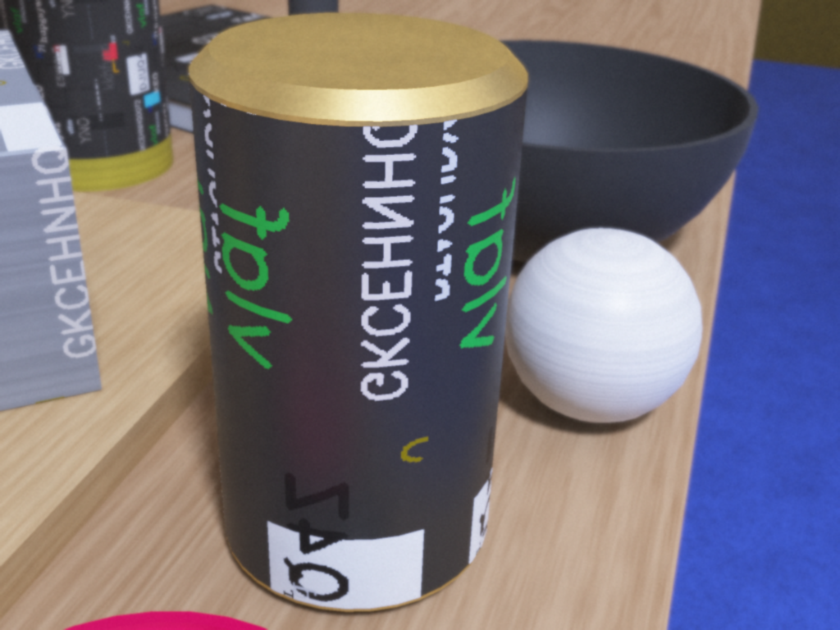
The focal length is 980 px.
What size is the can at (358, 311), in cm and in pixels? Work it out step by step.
Physical size ~ 13.1 cm
Edge pixels: (358, 13), (358, 610)
Size in pixels = 610 - 13 = 597 px
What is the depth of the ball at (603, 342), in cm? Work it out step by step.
Physical size ~ 5.4 cm
Edge pixels: (603, 229), (603, 422)
Size in pixels = 422 - 229 = 193 px
Distance = focal length * physical size / size in pixels = 980 * 5.4 / 193 = 27.4 cm
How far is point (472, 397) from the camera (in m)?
0.205
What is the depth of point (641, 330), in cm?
26.0
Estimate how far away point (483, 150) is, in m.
0.176
